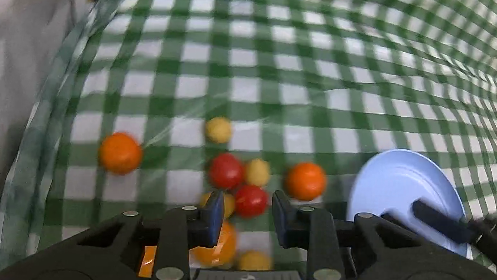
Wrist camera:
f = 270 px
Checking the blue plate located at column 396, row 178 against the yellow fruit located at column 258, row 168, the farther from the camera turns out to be the blue plate.
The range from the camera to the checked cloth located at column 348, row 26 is 42 cm.
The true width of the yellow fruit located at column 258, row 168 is 2 cm.
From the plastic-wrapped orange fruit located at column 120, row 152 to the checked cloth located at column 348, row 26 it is 40 cm.
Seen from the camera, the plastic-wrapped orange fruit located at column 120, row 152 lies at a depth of 21 cm.
